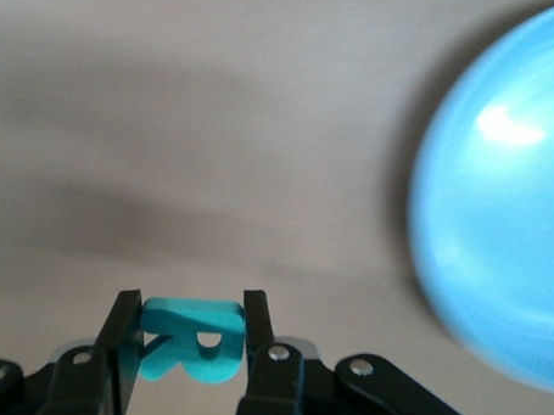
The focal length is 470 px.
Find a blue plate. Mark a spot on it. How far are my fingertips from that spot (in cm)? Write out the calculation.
Where the fingertips would meet: pixel (192, 313), depth ≈ 16.4 cm
Blue plate: pixel (510, 188), depth ≈ 23.7 cm
Ahead = object depth - fingertip depth = 23.7 - 16.4 = 7.3 cm
Right of the fingertips ≈ 15.7 cm
Down from the fingertips ≈ -3.6 cm
Total distance = √(ahead² + right² + down²) = √(7.3² + 15.7² + (-3.6)²) = 17.7 cm
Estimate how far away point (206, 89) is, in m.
0.236
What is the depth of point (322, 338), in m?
0.254
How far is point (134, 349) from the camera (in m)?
0.144
